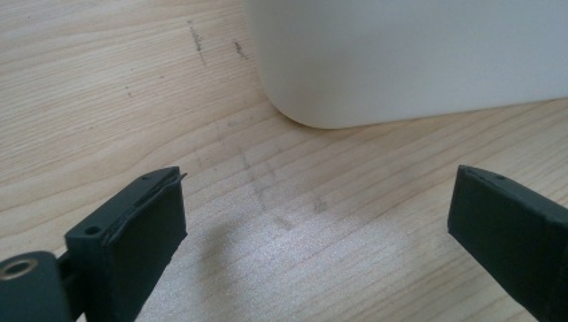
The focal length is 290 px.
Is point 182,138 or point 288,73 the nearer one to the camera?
point 288,73

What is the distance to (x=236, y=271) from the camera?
10.7cm

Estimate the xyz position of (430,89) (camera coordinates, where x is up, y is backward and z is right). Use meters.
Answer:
(0.029, -0.118, 0.060)

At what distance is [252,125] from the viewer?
13.8cm

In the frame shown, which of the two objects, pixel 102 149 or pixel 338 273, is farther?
pixel 102 149

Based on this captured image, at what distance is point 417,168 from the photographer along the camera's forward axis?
0.124 metres

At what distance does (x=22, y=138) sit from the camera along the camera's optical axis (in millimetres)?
141

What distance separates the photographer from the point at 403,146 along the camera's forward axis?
0.425 feet

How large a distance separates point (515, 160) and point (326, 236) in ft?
0.290

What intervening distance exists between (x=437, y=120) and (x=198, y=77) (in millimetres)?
122

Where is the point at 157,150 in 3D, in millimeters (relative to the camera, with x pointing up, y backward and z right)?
(4, -134, -58)

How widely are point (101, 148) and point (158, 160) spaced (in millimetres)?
30

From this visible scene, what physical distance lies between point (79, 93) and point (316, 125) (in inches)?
5.01

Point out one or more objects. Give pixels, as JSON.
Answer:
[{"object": "tub wall", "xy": [402, 61]}]

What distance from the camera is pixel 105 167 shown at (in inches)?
5.14

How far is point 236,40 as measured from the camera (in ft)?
0.550

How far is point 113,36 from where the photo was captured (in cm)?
17.4
